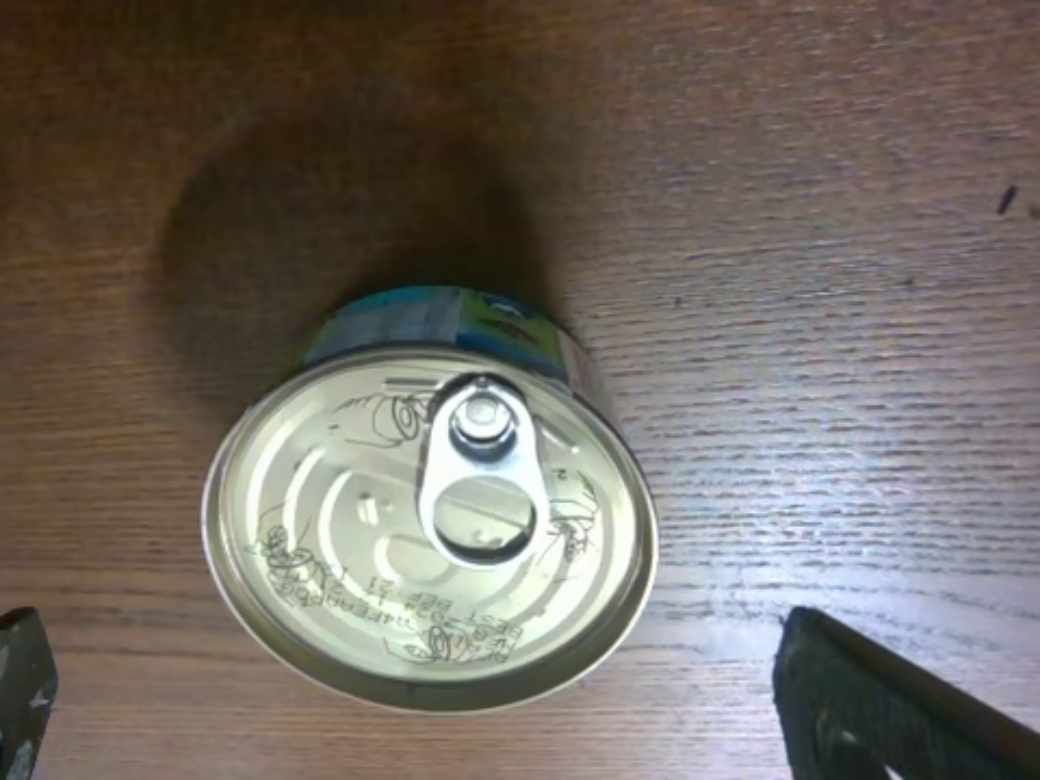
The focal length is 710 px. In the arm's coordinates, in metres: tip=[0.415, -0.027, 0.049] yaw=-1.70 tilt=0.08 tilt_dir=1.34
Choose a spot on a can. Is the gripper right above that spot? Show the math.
Can: pixel (430, 531)
Spot straight below the gripper: (431, 530)
Offset right in the image ≈ 0.000 m
Offset up in the image ≈ 0.000 m
Image right, in the arm's axes = (cos(yaw), sin(yaw)) = (cos(-1.70), sin(-1.70)) = (-0.129, -0.992)
Image up, in the arm's axes = (-sin(yaw), cos(yaw)) = (0.992, -0.129)
Move = offset right × image right + offset up × image up = 0.000 × (-0.129, -0.992) + 0.000 × (0.992, -0.129) = (0.000, 0.000) m
Goal = tip + move = (0.415, -0.027) + (0.000, 0.000) = (0.415, -0.027) m
Distance to move = √(0.000² + 0.000²) = 0.000 m
Lined up (within 0.02 m)? 0.000 < 0.02, so yes
